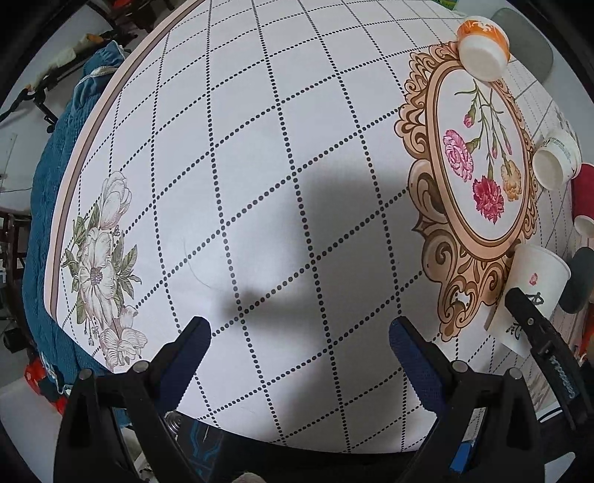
Prompt: How far into the scene is the spot at (113,274), counting from the camera, in mm?
Response: 177

Prompt: How far is the spot at (214,387) located from the spot at (352,90), in mm?
Response: 315

Prompt: Estimate the camera's range to the spot at (413,137). Use mm.
Response: 177

